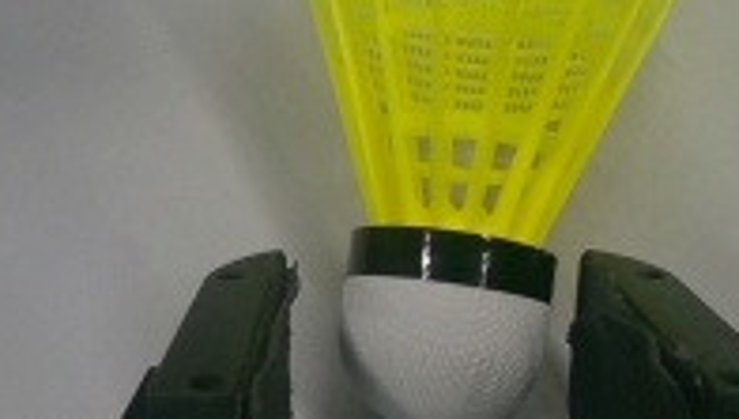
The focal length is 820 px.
Is the surface at (601, 213) further away from the camera than the surface at (525, 296)?
yes

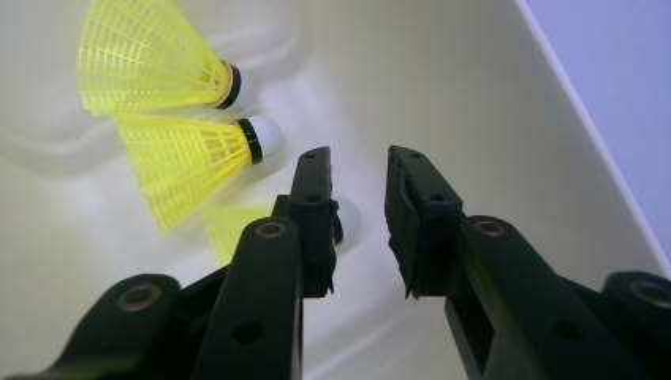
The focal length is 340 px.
Is the surface at (538, 285) further away from the camera than the surface at (230, 53)?
no

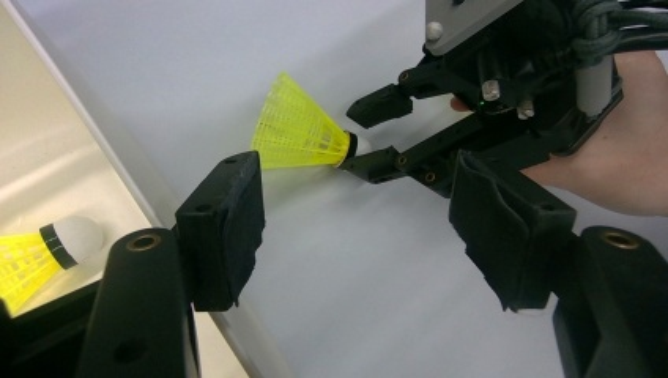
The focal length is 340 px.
Is the surface at (536, 60) further away from the camera than the surface at (544, 232)?
yes

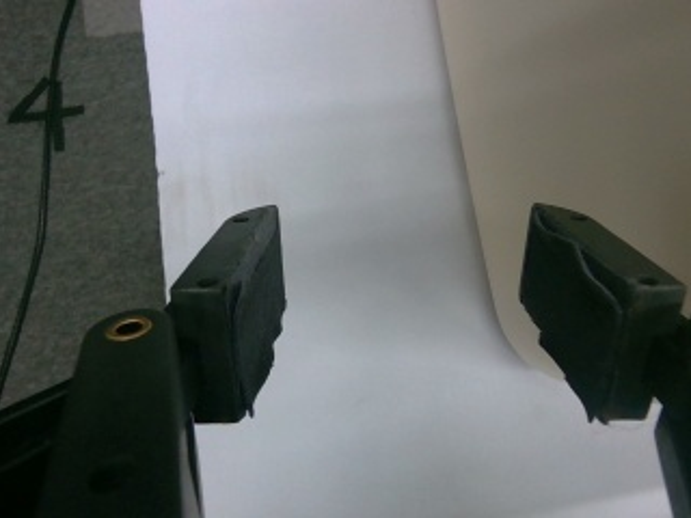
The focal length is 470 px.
Is the surface at (581, 279) further away from the camera than the surface at (527, 497)?
no

